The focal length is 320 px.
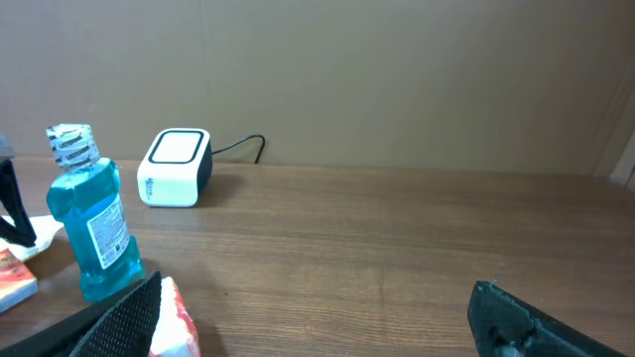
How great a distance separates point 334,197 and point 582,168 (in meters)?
0.497

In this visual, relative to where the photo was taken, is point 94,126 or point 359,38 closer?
point 359,38

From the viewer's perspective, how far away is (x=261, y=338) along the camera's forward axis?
11.35 inches

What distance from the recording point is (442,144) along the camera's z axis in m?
0.612

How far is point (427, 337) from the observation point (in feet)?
0.954

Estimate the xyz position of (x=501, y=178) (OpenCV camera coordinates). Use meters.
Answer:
(0.349, 0.001, 0.597)

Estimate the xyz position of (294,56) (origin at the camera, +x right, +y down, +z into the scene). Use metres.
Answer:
(-0.035, -0.210, 0.555)

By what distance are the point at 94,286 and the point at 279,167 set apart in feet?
1.221

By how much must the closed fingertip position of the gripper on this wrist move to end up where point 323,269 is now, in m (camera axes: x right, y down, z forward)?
(0.011, 0.071, 0.276)

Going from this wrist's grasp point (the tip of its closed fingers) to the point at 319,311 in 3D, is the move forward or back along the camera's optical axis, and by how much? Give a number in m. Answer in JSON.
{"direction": "forward", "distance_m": 0.222}

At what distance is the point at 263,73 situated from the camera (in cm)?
57.1

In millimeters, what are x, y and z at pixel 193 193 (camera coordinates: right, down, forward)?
(-179, 24, 478)

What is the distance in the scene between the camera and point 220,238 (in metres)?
0.421

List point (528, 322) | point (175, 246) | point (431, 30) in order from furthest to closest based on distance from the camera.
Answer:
point (431, 30), point (175, 246), point (528, 322)

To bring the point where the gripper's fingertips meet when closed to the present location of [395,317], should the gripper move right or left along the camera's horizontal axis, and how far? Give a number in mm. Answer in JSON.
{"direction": "right", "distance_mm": 79}

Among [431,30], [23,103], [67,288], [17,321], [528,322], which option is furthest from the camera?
[23,103]

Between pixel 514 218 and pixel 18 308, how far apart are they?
612 mm

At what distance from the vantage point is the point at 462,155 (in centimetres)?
61.8

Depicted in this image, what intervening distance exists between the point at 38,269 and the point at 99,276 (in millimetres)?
122

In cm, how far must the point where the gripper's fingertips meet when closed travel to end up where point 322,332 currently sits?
22.7

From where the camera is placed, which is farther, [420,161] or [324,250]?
[420,161]

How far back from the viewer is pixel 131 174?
0.591 m

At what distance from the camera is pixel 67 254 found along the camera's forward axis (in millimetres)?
386

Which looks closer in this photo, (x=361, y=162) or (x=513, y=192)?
(x=513, y=192)

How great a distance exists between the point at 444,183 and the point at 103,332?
573mm

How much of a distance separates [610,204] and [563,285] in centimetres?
27.3

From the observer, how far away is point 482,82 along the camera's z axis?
558mm
